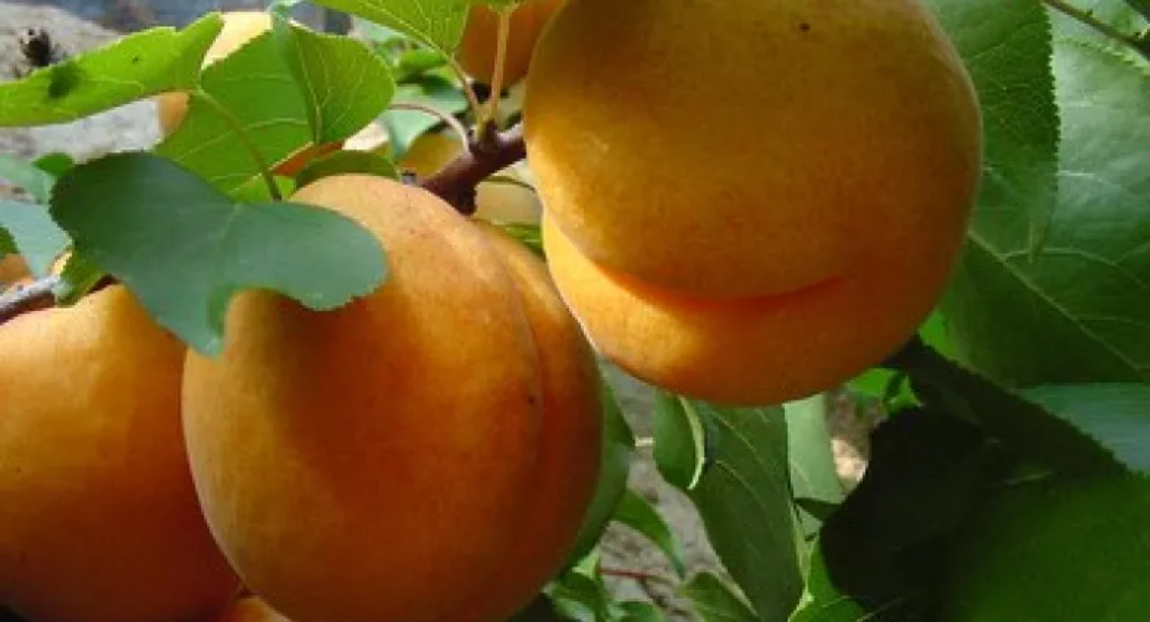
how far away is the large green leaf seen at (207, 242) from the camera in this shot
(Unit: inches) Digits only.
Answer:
9.8
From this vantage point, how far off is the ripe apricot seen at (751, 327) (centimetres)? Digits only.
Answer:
25.3
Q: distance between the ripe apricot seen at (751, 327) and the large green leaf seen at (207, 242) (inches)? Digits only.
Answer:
2.4
